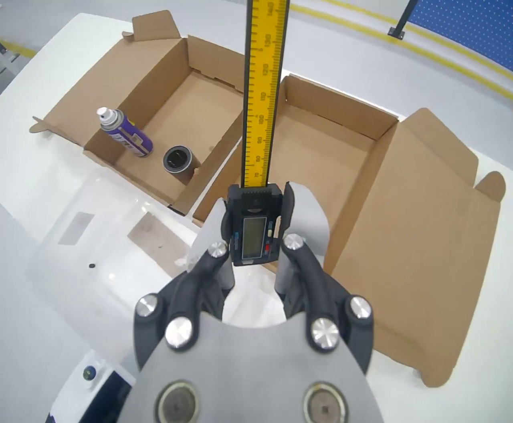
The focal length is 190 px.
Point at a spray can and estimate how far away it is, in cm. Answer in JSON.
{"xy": [126, 134], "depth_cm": 32.2}
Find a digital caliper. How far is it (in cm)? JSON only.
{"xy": [259, 100], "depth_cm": 8.8}
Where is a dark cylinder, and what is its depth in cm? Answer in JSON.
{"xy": [178, 159], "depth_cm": 32.6}
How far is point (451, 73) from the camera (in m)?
1.43
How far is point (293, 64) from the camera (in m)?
1.52
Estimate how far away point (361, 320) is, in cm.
6.4
